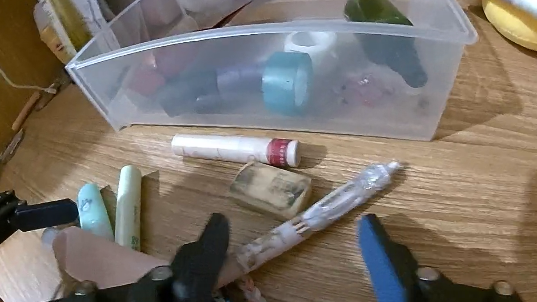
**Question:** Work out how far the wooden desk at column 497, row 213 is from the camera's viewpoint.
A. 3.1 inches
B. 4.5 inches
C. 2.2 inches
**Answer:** B

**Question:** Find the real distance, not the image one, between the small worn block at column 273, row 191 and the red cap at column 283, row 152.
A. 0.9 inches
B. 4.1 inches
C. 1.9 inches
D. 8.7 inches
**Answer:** A

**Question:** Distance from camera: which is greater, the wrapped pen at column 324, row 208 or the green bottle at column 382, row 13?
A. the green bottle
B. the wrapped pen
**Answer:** A

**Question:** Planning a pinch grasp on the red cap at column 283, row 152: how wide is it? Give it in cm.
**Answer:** 1.8 centimeters

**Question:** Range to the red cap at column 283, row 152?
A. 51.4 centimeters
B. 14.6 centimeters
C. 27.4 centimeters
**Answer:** B

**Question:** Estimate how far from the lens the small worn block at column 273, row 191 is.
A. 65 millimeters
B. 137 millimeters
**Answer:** B

